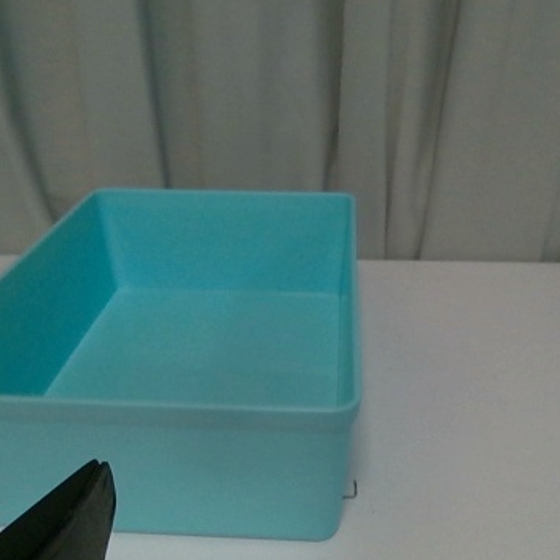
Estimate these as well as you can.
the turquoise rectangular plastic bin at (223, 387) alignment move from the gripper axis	left 7.0 centimetres, then down 21.9 centimetres
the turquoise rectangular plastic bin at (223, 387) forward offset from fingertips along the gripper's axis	33.6 centimetres
